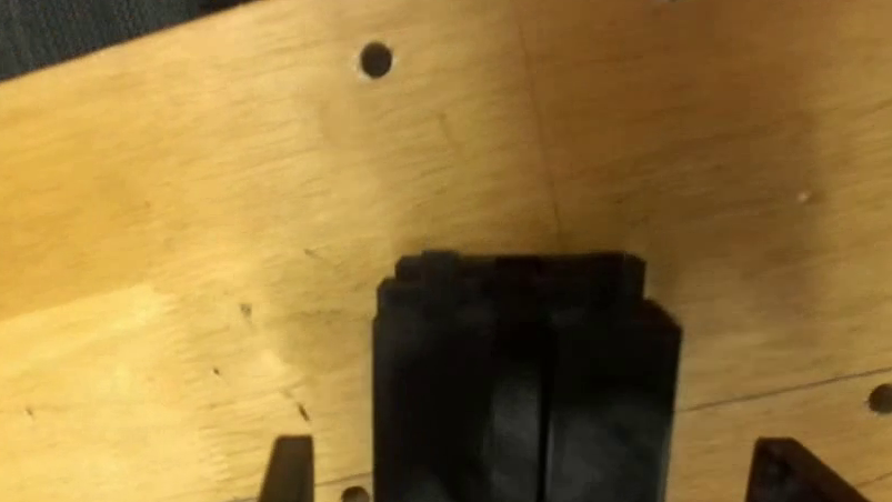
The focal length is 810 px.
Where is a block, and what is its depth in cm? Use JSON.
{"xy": [438, 438], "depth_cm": 19.7}
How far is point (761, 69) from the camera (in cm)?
21.5
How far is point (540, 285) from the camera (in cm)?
19.6
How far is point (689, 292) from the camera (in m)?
0.234
